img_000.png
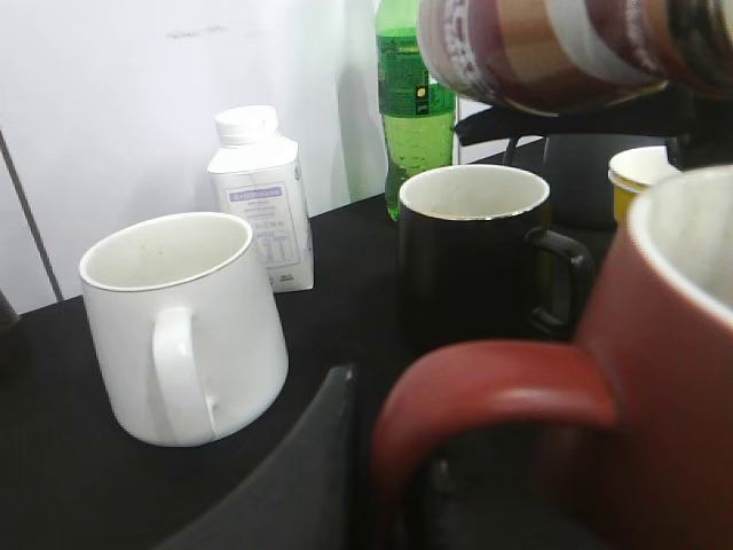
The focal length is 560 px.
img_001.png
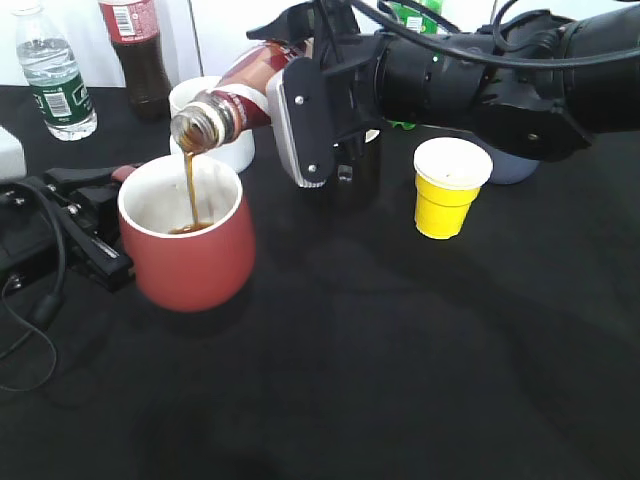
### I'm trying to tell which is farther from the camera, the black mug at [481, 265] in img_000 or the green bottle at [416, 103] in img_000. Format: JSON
{"estimate": "green bottle"}

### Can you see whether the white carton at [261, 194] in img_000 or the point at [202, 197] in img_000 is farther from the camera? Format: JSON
{"estimate": "point at [202, 197] in img_000"}

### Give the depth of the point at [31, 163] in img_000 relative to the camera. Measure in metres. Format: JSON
{"estimate_m": 0.372}

